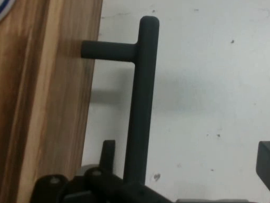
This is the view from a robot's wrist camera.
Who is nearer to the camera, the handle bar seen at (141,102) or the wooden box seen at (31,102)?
wooden box
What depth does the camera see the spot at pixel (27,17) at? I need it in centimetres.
16.9
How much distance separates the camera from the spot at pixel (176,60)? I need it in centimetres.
30.1
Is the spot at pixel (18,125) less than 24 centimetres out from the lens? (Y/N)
Y
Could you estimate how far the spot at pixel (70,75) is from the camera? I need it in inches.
8.4
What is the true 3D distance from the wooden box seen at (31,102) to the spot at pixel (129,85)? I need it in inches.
5.8
